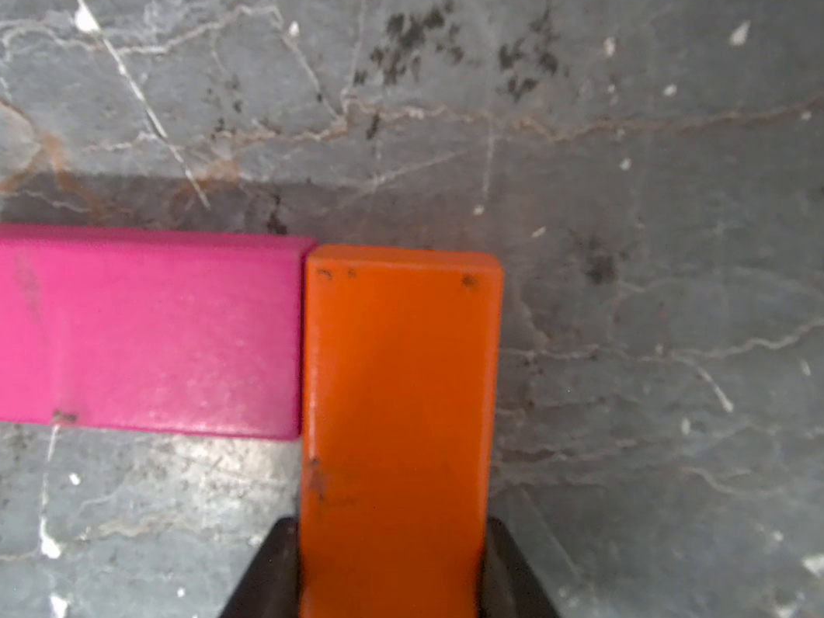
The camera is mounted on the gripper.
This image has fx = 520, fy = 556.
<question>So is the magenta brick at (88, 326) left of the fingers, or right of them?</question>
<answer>left</answer>
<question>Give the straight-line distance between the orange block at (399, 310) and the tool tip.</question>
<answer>4.6 centimetres</answer>
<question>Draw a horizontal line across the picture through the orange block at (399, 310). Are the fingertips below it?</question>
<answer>yes</answer>
